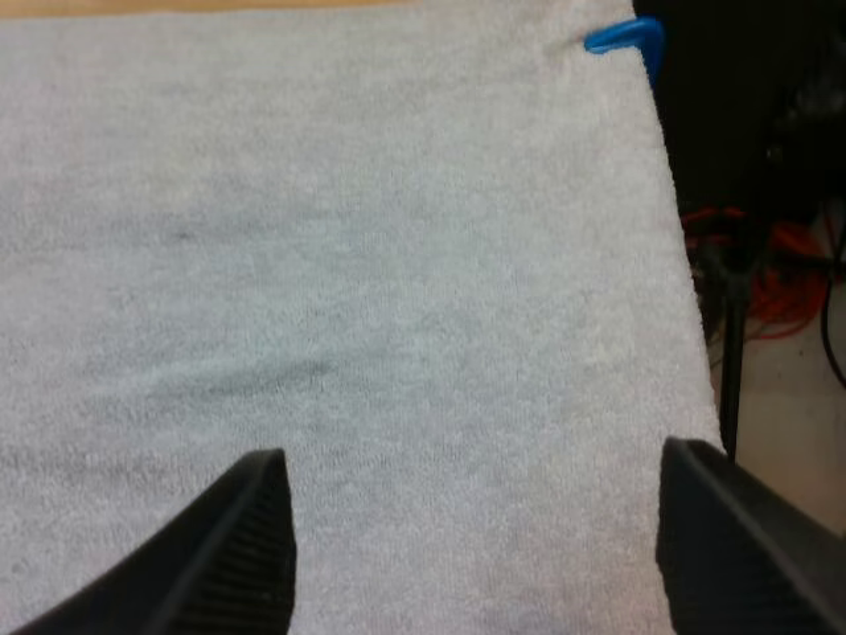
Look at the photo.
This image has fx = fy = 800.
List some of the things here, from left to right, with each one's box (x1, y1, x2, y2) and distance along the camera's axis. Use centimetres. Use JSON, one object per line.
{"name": "gray cloth", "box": [0, 0, 716, 635], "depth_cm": 46.8}
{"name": "blue plastic clamp", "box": [584, 17, 666, 87], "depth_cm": 55.7}
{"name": "red cable", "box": [681, 208, 826, 340], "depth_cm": 121.0}

